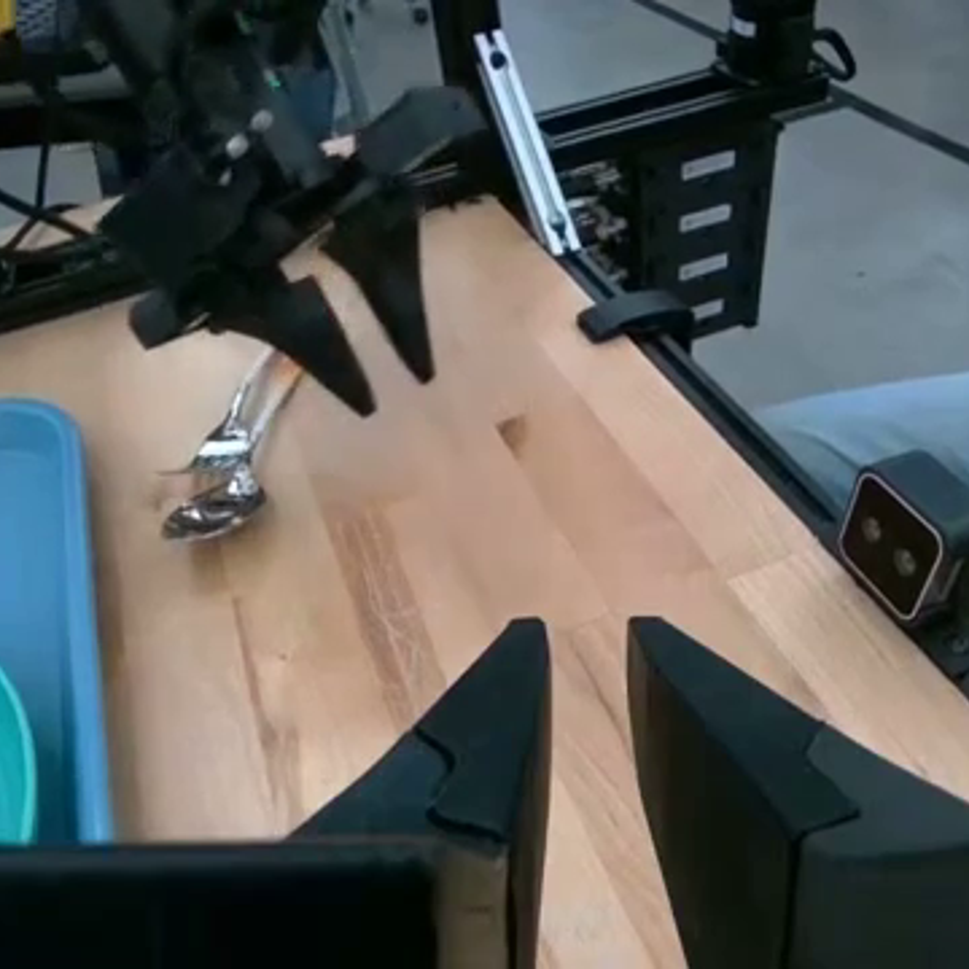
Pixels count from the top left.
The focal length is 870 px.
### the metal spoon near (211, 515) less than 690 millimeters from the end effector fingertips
yes

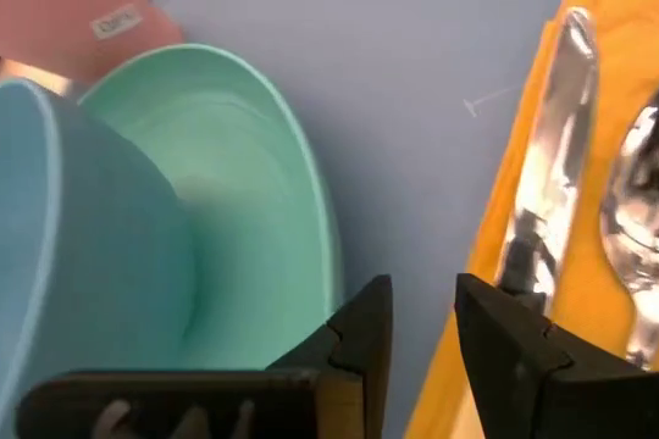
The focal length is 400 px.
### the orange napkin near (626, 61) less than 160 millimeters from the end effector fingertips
yes

